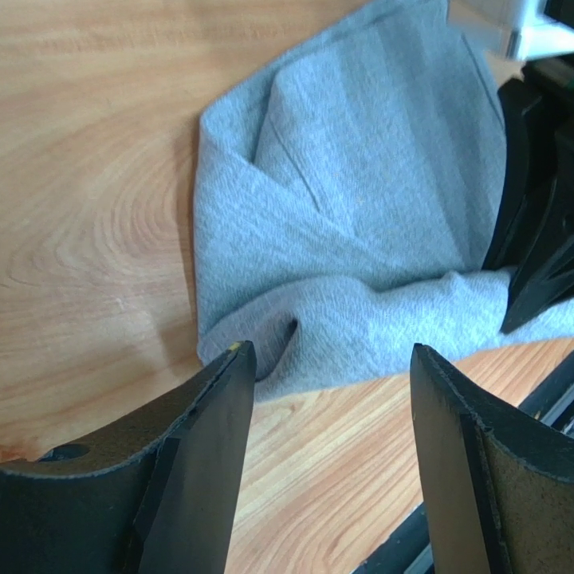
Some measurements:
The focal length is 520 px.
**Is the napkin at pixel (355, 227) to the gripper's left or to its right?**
right

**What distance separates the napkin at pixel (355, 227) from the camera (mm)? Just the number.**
241

